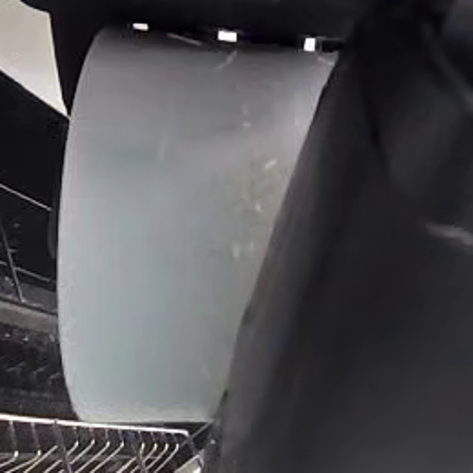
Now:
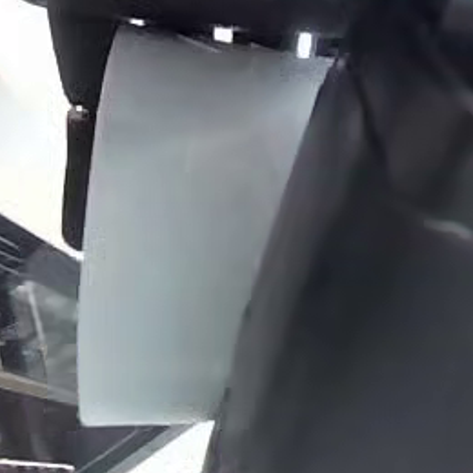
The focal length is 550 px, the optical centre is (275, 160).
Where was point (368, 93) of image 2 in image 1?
on the gripper
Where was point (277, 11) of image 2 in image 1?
on the gripper
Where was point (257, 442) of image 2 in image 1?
on the gripper
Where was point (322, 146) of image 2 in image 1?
on the gripper
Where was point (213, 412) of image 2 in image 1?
on the gripper
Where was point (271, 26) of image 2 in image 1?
on the gripper
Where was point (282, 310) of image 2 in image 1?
on the gripper
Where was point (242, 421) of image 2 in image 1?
on the gripper
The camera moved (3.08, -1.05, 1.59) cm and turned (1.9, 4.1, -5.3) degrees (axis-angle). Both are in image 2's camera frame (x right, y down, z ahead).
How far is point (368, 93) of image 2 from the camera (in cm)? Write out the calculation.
Same point in image 1: it moves with the camera, so can't triangulate
Depth by eye ≈ 5.9 cm
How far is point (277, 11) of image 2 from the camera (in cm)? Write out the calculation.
Same point in image 1: it moves with the camera, so can't triangulate
Depth by eye ≈ 7.4 cm
